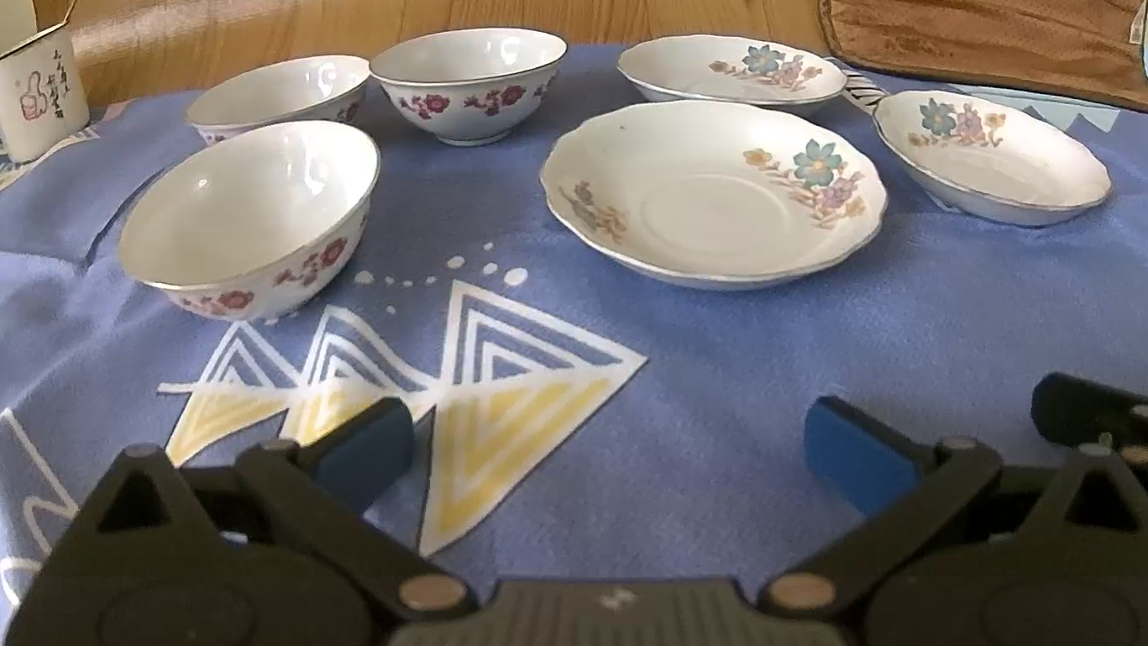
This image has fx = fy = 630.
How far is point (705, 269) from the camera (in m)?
0.192
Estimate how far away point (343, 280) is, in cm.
19.0
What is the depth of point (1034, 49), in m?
0.418
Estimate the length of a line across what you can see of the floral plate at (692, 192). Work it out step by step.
Real size ≈ 11.1 cm
Edges: (541, 178), (882, 212)
Apparent size = √((882 − 541)² + (212 − 178)²) = 343 px
